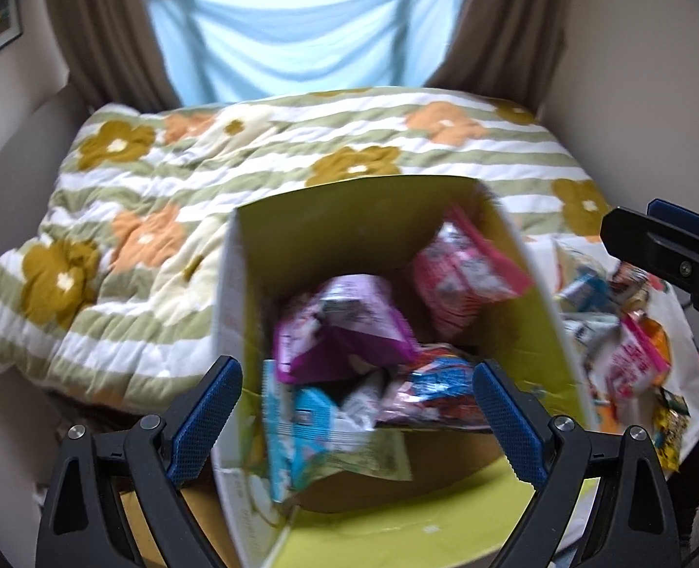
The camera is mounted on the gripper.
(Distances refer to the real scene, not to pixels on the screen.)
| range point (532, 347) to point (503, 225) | 0.11 m. |
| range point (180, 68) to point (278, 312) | 1.36 m. |
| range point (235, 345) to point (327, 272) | 0.15 m. |
